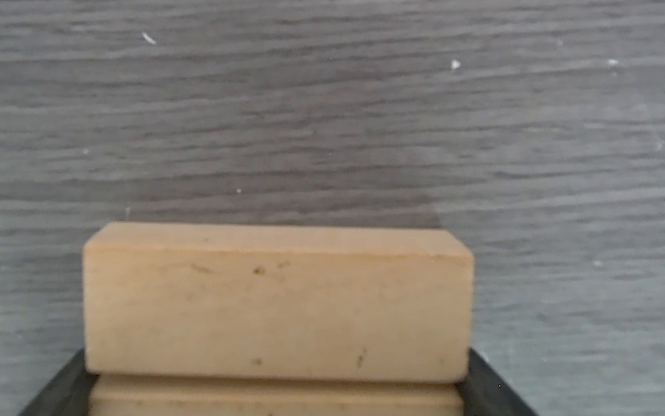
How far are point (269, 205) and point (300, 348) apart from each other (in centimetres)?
2.8

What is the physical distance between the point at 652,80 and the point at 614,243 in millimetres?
34

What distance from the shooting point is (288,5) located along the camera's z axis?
84 mm

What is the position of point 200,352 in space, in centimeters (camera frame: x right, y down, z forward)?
(-2.5, 2.4, 7.9)

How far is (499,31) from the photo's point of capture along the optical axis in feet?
0.30

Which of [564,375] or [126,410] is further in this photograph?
[564,375]

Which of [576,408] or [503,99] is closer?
[503,99]

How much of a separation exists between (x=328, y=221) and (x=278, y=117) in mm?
24

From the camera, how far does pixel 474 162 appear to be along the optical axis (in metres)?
0.10

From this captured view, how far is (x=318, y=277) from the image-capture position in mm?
79

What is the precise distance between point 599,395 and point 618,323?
0.65 inches

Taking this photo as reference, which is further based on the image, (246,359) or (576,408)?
(576,408)

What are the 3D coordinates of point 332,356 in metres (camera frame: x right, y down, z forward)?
(-0.001, 0.024, 0.082)

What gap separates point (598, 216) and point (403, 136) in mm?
47

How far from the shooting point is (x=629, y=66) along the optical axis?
98 millimetres

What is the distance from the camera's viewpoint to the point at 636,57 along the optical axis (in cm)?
9.8

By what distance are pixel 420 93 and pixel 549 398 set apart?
0.07 m

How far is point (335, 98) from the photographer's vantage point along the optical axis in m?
0.09

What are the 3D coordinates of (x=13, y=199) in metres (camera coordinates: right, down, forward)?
(-0.071, -0.001, 0.086)

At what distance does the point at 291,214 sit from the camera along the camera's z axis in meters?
0.10

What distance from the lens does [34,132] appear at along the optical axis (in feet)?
0.27
